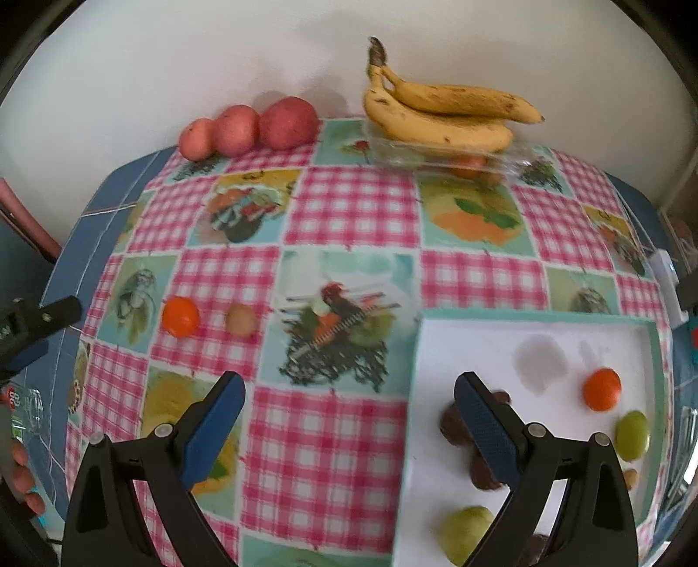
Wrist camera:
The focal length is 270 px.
Euclidean the point at column 289, row 223–the small tan fruit @ column 241, row 320: 107mm
bananas position in the image: column 439, row 121
measured depth of the point at column 361, row 398: 180mm
pixel of the white tray: column 458, row 340
